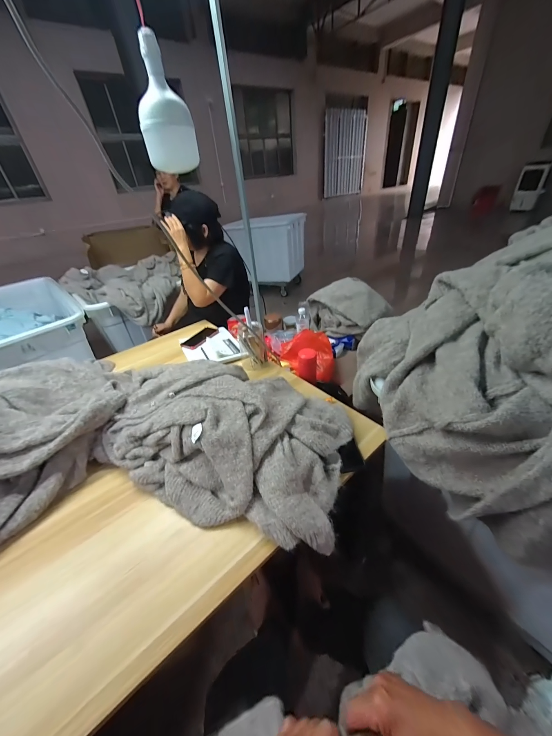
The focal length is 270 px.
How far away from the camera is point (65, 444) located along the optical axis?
60.2 centimetres

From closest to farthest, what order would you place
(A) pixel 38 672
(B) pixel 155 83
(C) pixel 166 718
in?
(A) pixel 38 672 → (B) pixel 155 83 → (C) pixel 166 718

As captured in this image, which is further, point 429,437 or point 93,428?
point 93,428

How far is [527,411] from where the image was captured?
1.466 ft

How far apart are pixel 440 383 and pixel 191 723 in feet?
3.740

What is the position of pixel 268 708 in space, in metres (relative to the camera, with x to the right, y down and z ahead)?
(-0.010, 0.458, 0.360)

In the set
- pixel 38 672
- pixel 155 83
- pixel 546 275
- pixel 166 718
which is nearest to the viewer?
pixel 38 672

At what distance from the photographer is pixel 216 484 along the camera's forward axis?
1.825 feet

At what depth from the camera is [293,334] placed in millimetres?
1225

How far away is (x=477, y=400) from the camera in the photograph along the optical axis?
47.8 cm

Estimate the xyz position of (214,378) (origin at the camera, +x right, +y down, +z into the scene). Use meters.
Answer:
(-0.156, 0.026, 0.679)

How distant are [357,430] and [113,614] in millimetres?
599

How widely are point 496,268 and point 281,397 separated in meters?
0.574

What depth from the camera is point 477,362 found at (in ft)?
1.703

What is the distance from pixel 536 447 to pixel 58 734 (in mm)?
780

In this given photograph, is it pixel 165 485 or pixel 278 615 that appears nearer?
pixel 165 485

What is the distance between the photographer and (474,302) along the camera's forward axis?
0.611 m

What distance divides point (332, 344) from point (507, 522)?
85.0cm

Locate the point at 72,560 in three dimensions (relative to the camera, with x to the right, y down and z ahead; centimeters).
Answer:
(-37.4, 35.3, 49.2)

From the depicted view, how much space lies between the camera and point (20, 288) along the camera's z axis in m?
1.675

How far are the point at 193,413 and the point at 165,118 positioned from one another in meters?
0.679

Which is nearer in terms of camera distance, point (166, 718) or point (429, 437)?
point (429, 437)

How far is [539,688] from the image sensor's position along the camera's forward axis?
74.4 cm
